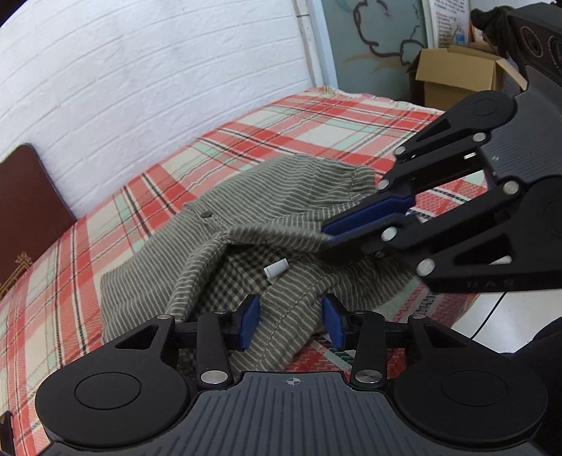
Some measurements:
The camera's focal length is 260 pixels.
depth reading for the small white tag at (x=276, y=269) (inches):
6.3
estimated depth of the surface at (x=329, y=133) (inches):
17.3
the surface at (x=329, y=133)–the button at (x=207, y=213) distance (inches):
11.7
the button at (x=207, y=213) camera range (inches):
9.3
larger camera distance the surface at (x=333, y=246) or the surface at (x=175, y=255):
surface at (x=175, y=255)
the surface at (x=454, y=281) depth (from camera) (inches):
3.4
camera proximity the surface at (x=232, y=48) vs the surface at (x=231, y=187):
surface at (x=231, y=187)
